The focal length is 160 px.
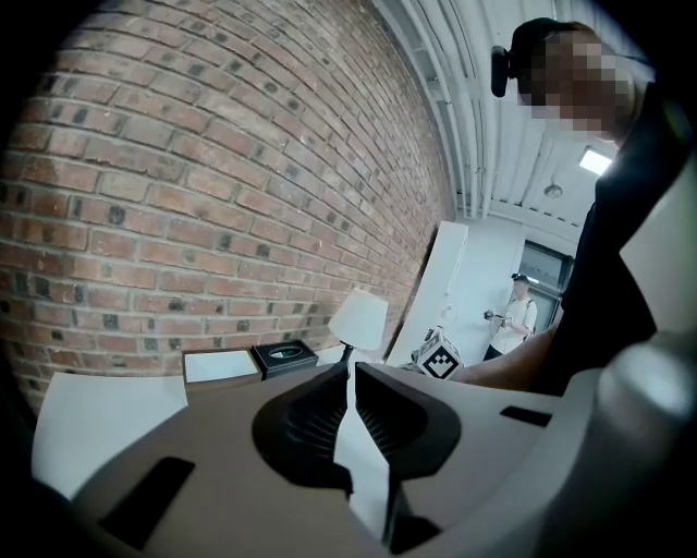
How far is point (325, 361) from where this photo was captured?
711 millimetres

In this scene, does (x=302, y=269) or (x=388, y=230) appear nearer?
(x=302, y=269)

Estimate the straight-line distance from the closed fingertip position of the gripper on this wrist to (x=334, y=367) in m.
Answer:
0.020

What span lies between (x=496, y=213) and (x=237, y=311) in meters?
3.205

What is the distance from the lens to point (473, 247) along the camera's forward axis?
2094mm

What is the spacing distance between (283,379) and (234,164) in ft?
1.495

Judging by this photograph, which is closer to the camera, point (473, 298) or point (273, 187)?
point (273, 187)

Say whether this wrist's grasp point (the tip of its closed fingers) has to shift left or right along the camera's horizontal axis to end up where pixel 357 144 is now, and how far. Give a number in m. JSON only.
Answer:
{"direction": "right", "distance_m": 0.032}

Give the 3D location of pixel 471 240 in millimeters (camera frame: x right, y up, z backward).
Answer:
(1876, 582, -2123)

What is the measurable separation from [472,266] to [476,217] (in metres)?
0.762

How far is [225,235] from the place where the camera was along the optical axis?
345 mm

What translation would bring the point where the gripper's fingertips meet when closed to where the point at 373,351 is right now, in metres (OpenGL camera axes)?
(0.218, -0.592, -1.263)

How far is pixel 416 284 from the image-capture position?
167.4cm

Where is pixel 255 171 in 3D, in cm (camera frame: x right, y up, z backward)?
(-23.1, 26.9, -33.9)

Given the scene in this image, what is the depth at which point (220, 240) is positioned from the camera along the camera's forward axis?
1.112 feet

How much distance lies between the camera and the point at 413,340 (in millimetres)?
1471

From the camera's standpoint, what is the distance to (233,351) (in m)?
0.427

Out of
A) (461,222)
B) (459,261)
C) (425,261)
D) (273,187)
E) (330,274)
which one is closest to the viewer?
(273,187)

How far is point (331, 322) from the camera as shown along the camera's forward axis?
0.607 m

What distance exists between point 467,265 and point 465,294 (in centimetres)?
44.1

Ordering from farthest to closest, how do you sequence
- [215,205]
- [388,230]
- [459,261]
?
[459,261] → [388,230] → [215,205]

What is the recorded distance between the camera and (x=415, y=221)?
114.2 cm

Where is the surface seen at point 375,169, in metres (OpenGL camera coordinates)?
(0.124, 0.487, -0.650)

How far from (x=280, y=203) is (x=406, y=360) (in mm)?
1654

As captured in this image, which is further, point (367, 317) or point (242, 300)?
point (367, 317)

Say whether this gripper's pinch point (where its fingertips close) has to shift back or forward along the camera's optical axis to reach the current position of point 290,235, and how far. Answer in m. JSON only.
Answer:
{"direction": "forward", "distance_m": 0.371}

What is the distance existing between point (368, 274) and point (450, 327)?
68.05 inches
